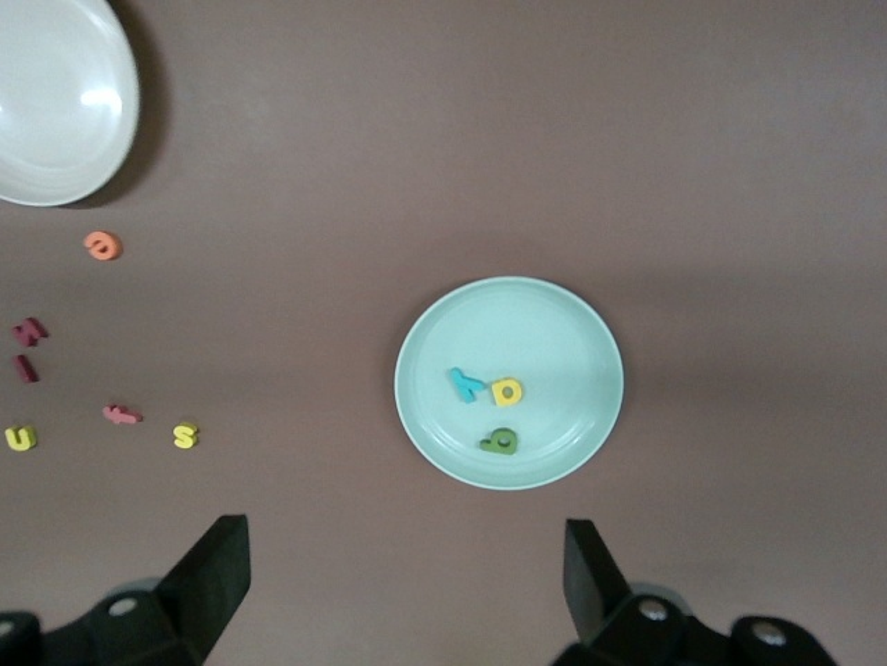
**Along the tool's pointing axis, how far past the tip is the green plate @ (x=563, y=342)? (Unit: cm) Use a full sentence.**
Projected onto the approach axis, the distance from the fingertips to the green plate @ (x=563, y=342) comes to 31.3 centimetres.

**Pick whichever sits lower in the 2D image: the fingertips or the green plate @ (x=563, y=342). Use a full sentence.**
The fingertips are lower in the 2D image.

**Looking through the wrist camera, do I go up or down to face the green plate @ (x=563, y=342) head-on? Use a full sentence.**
Pointing the TCP at the green plate @ (x=563, y=342) means moving it in the image up.

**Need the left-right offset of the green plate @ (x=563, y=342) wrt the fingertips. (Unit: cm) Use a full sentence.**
I need to move sideways to line up with the green plate @ (x=563, y=342), and the move is 11.6 centimetres right.

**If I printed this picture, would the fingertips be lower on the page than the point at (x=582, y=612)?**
No.

